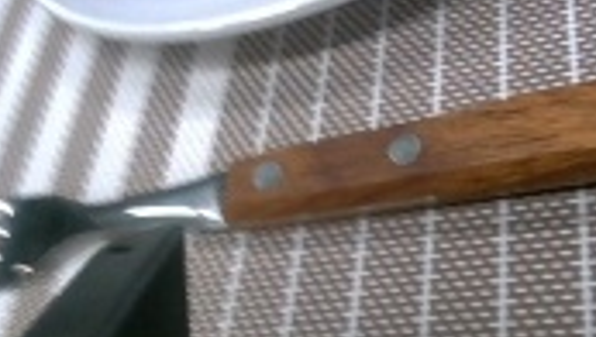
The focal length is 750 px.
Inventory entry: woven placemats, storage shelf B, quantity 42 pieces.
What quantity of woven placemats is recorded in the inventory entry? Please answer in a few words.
42 pieces

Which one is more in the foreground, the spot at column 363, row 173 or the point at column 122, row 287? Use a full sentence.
In the comparison between the spot at column 363, row 173 and the point at column 122, row 287, the closer to the camera is the point at column 122, row 287.

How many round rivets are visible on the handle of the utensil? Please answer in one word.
Two

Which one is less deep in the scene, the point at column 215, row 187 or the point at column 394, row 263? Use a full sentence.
Between the point at column 215, row 187 and the point at column 394, row 263, the lens is nearest to the point at column 394, row 263.

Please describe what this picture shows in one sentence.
A utensil with a brown handle lies on a striped, woven-looking surface, with part of a white dish at the top and a dark gripper at the lower left.

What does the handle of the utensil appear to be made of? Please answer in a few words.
It appears to be wood.

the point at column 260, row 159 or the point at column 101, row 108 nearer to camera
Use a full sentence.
In the comparison between the point at column 260, row 159 and the point at column 101, row 108, the closer to the camera is the point at column 260, row 159.

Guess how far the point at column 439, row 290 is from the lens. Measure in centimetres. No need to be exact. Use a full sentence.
The point at column 439, row 290 is at a depth of 12 cm.

